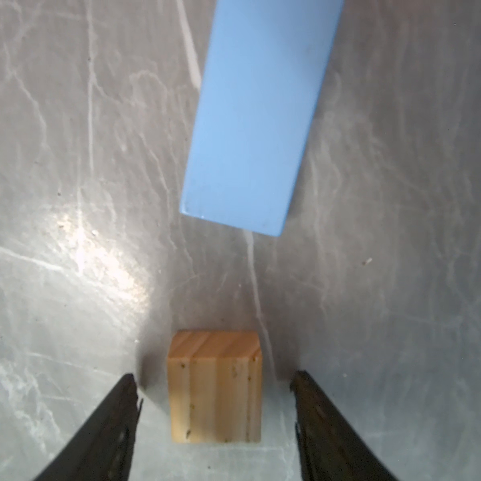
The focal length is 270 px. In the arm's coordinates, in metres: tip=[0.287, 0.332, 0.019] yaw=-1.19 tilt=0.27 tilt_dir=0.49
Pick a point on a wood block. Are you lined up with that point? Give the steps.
Wood block: at (213, 359)
Spot straight below the gripper: (218, 388)
Gap right in the image ≈ -0.002 m
Gap up in the image ≈ 0.017 m
Image right, in the arm's axes = (cos(yaw), sin(yaw)) = (cos(-1.19), sin(-1.19)) = (0.372, -0.928)
Image up, in the arm's axes = (-sin(yaw), cos(yaw)) = (0.928, 0.372)
Move = gap right × image right + gap up × image up = -0.002 × (0.372, -0.928) + 0.017 × (0.928, 0.372) = (0.015, 0.008) m
Goal = tip + move = (0.287, 0.332) + (0.015, 0.008) = (0.302, 0.340) m
Distance to move = √(0.015² + 0.008²) = 0.017 m
Lined up (within 0.02 m)? 0.017 < 0.02, so yes
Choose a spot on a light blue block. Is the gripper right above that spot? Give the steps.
Light blue block: at (271, 39)
Spot straight below the gripper: (218, 388)
Gap right in the image ≈ 0.011 m
Gap up in the image ≈ 0.098 m
Image right, in the arm's axes = (cos(yaw), sin(yaw)) = (cos(-1.19), sin(-1.19)) = (0.372, -0.928)
Image up, in the arm's axes = (-sin(yaw), cos(yaw)) = (0.928, 0.372)
Move = gap right × image right + gap up × image up = 0.011 × (0.372, -0.928) + 0.098 × (0.928, 0.372) = (0.095, 0.026) m
Goal = tip + move = (0.287, 0.332) + (0.095, 0.026) = (0.382, 0.358) m
Distance to move = √(0.095² + 0.026²) = 0.098 m
Lined up (within 0.02 m)? 0.098 ≥ 0.02, so no
